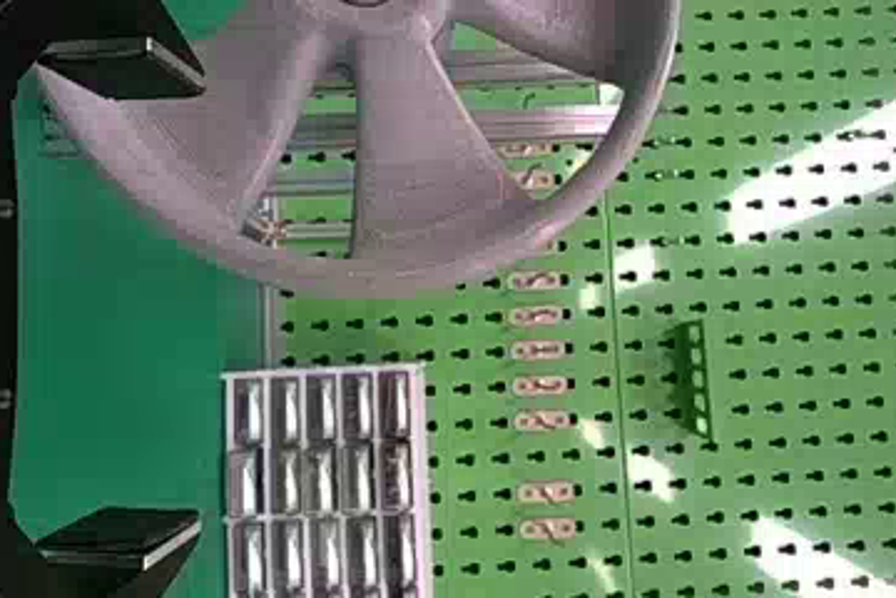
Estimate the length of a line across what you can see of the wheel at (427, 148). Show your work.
Real size ≈ 22.9 cm
Edges: (83, 148), (635, 148)
Apparent size = 635 - 83 = 552 px
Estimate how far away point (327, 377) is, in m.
0.613
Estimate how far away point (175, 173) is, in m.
0.239
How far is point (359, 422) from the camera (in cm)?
60.4
